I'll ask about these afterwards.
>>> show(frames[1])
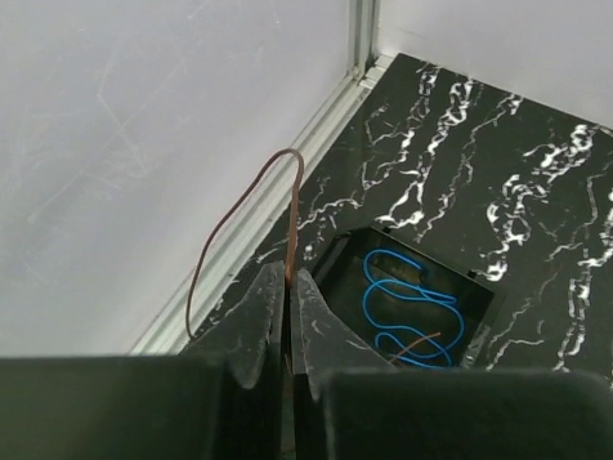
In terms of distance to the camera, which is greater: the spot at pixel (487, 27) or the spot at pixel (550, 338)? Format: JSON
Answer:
{"result": "spot at pixel (487, 27)"}
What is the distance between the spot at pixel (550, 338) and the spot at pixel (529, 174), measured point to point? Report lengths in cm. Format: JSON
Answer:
{"result_cm": 20.3}
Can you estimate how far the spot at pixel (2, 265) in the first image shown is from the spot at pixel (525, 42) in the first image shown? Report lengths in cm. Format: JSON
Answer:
{"result_cm": 60.3}
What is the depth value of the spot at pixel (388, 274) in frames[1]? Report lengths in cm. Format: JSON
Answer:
{"result_cm": 54.8}
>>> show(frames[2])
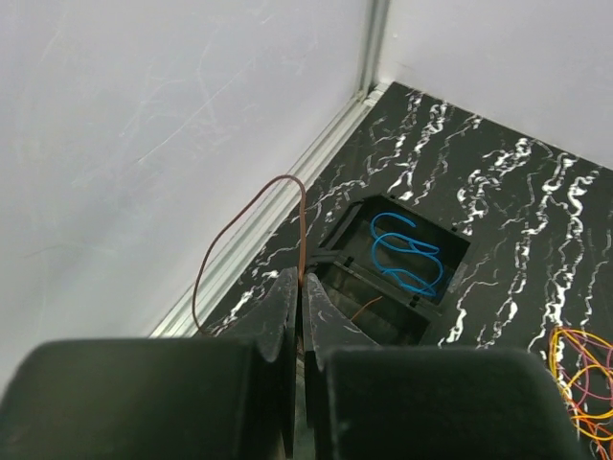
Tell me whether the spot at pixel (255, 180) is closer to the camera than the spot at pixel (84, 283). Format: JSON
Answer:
{"result": false}
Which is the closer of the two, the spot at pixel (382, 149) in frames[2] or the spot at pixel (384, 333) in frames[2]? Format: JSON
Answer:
{"result": "spot at pixel (384, 333) in frames[2]"}
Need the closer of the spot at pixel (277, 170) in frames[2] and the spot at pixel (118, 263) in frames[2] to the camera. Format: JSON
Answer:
{"result": "spot at pixel (118, 263) in frames[2]"}
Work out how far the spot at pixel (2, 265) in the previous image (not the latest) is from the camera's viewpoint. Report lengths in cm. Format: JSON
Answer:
{"result_cm": 36.0}
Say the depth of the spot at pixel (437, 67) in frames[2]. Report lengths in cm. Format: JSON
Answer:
{"result_cm": 66.5}
